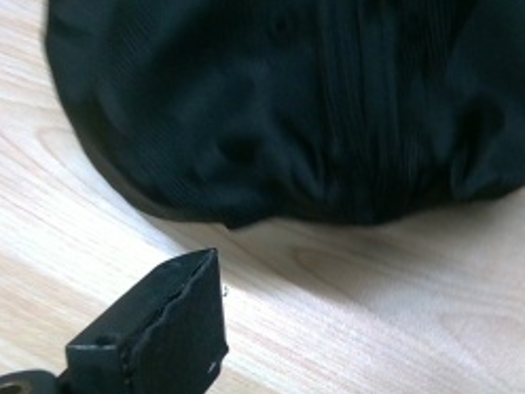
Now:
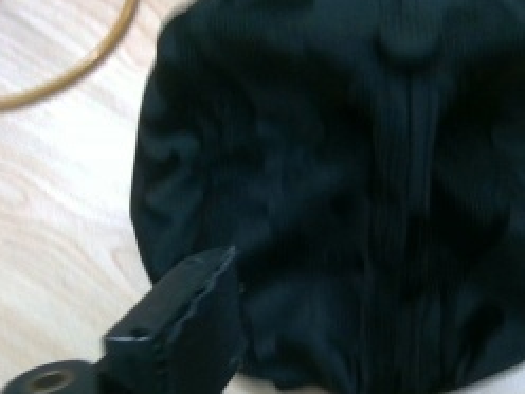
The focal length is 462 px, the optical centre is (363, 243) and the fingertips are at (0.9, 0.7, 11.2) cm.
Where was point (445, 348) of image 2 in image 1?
[434, 131]
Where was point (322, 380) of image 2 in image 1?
[282, 194]
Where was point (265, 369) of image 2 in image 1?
[212, 196]
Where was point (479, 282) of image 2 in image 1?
[469, 58]
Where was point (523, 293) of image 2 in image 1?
[523, 82]
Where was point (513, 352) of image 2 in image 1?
[518, 158]
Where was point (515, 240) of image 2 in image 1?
out of view
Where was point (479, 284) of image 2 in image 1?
[470, 61]
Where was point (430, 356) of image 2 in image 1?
[414, 130]
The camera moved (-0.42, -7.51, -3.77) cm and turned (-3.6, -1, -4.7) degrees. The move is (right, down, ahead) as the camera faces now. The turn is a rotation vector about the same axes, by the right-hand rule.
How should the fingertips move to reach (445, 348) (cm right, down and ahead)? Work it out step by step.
In image 1: (434, 131)
Lens distortion: small
Corrected for the turn = (434, 131) rotated by (3.6, 1, 4.7) degrees = (454, 106)
Disparity in y = 106 - 348 = -242 px
Pixels from centre = 106 - 243 = -137 px
Depth = (focal length * move down - pixels from centre * move ahead) / disparity = (462 * (-7.51) - (-137) * (-3.77)) / (-242) = (-3469.62 - 516.49) / (-242) = -3986.11 / (-242) = 16.5 cm
Right of the camera = (x - centre x) * depth / focal length = (445 - 363) * 16.5 / 462 = 2.9 cm
Down from the camera = (y - centre y) * depth / focal length = (348 - 243) * 16.5 / 462 = 3.8 cm
Offset = (right, down, depth) - fingertips = (2.9, 3.8, 16.5) - (0.9, 0.7, 11.2) = (2.0, 3.1, 5.3) cm
Between the fingers? no
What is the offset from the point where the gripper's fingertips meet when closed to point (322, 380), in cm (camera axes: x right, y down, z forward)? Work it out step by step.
In image 1: (282, 194)
Lens distortion: small
Corrected for the turn = (282, 194) rotated by (3.6, 1, 4.7) degrees = (295, 158)
Disparity in y = 158 - 380 = -222 px
Pixels from centre = 158 - 243 = -85 px
Depth = (focal length * move down - pixels from centre * move ahead) / disparity = (462 * (-7.51) - (-85) * (-3.77)) / (-222) = (-3469.62 - 320.45) / (-222) = -3790.07 / (-222) = 17.1 cm
Right of the camera = (x - centre x) * depth / focal length = (322 - 363) * 17.1 / 462 = -1.5 cm
Down from the camera = (y - centre y) * depth / focal length = (380 - 243) * 17.1 / 462 = 5.1 cm
Offset = (right, down, depth) - fingertips = (-1.5, 5.1, 17.1) - (0.9, 0.7, 11.2) = (-2.4, 4.4, 5.9) cm
Between the fingers? no
